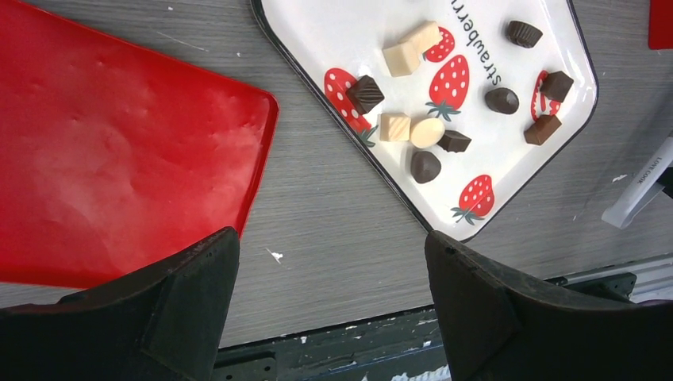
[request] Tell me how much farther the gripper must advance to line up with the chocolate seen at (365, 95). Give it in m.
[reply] 0.179 m more.
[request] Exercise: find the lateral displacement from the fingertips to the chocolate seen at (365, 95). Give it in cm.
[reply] It's 2.8 cm to the right.
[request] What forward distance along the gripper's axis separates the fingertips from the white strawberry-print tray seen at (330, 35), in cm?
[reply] 20.8 cm in the pointing direction.
